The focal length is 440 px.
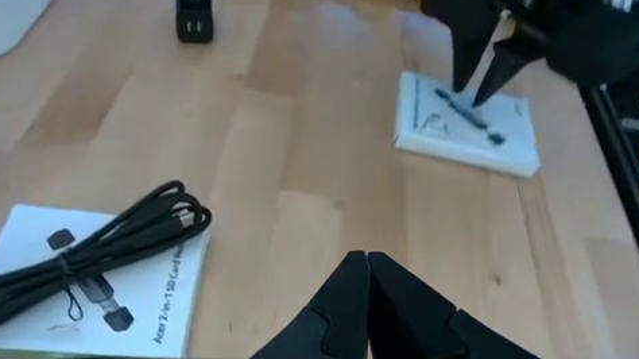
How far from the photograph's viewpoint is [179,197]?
25.5 cm

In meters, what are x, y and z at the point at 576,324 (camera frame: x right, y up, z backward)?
(0.171, -0.097, -0.288)

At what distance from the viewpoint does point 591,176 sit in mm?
381

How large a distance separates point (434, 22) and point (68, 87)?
1.221 ft

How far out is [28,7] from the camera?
36.7 centimetres

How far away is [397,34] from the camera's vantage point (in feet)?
1.519

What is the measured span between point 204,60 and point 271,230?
0.603ft

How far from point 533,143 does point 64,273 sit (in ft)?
1.170

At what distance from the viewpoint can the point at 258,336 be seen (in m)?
0.249

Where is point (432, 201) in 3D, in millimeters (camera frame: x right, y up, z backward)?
(85, -17, -333)

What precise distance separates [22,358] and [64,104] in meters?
0.193

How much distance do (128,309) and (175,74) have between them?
0.701 ft

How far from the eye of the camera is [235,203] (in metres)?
0.303

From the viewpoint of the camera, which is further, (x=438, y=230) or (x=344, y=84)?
(x=344, y=84)

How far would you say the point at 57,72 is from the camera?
0.354m

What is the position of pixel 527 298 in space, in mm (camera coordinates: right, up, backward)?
(141, -81, -294)

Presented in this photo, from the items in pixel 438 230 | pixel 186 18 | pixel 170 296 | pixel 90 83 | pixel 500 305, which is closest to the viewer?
pixel 170 296

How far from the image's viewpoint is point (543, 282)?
0.999 feet

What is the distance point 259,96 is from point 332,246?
15.1 centimetres

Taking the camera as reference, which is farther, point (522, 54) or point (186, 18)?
point (186, 18)

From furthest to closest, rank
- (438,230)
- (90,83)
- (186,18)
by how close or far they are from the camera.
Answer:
(186,18), (90,83), (438,230)

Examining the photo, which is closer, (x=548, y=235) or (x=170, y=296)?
(x=170, y=296)

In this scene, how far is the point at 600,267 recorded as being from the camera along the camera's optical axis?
321mm
